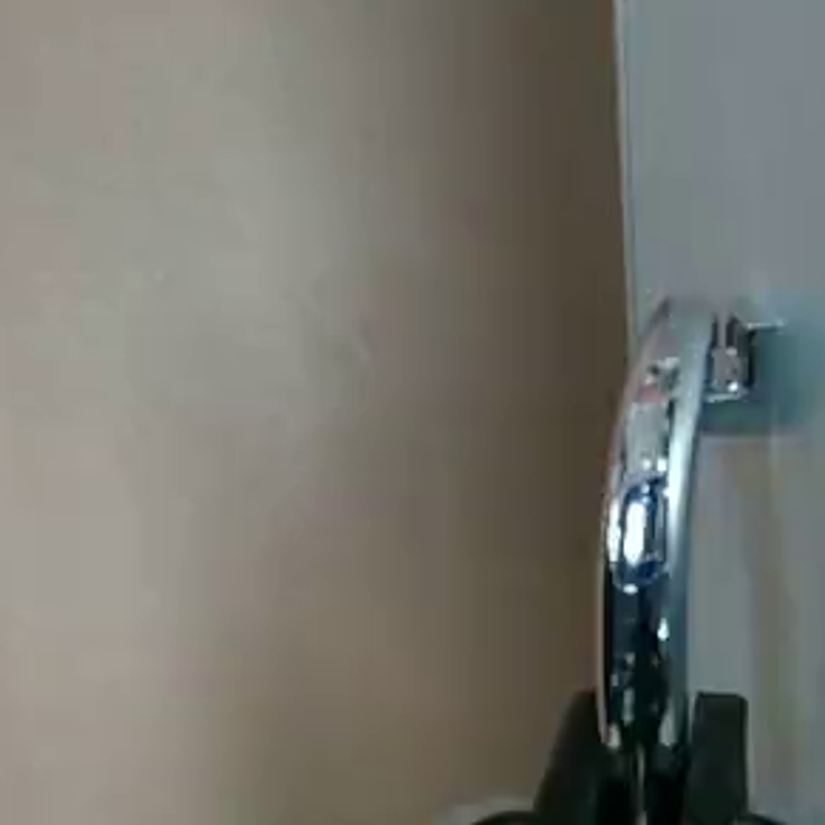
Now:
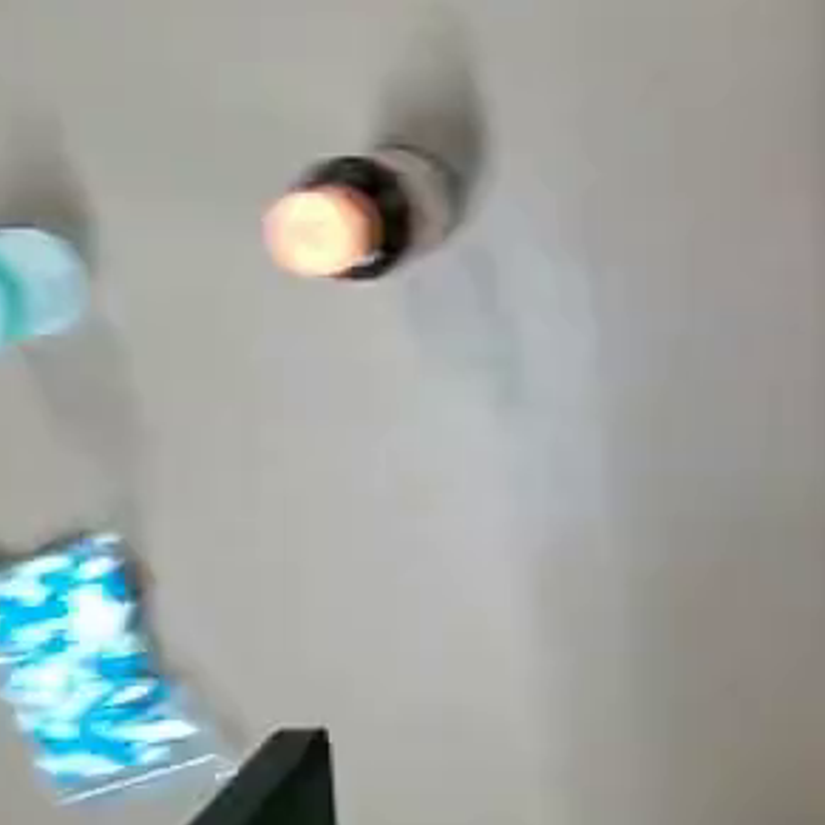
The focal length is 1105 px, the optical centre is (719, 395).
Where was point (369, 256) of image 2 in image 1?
out of view
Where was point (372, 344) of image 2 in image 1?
out of view
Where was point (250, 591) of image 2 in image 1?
out of view
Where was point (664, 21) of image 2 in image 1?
out of view
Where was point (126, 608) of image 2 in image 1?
out of view
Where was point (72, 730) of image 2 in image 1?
out of view
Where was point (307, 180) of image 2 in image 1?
out of view
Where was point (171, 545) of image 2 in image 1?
out of view
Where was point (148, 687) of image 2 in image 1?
out of view
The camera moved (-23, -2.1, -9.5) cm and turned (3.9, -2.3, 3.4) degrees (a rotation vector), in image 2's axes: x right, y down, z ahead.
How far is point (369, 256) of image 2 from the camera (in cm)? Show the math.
In image 1: out of view, so can't triangulate
Estimated depth ≈ 38.3 cm
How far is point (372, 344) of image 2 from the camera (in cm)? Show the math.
In image 1: out of view, so can't triangulate
Estimated depth ≈ 47.6 cm
